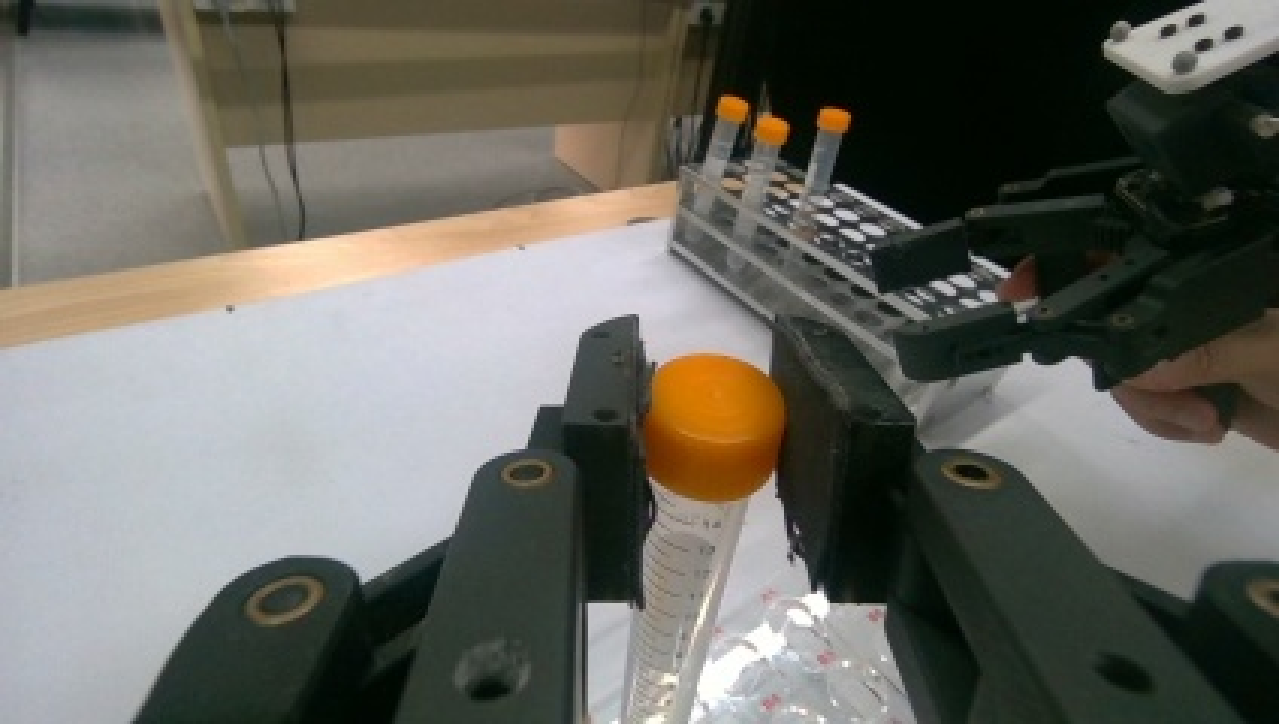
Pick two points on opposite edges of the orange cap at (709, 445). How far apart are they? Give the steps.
Physical size: about 2.3 cm
Endpoints: (699, 499), (727, 357)
Size in pixels = sqrt((727 - 699)^2 + (499 - 357)^2) = 145 px
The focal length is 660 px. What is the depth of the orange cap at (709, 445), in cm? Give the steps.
Distance from the camera = focal length * physical size / size in pixels = 660 * 2.3 / 145 = 10.5 cm
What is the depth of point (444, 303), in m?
0.43
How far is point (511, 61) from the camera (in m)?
1.59
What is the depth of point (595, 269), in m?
0.49
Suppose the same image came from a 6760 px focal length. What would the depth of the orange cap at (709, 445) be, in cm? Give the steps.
Distance from the camera = focal length * physical size / size in pixels = 6760 * 2.3 / 145 = 107.2 cm
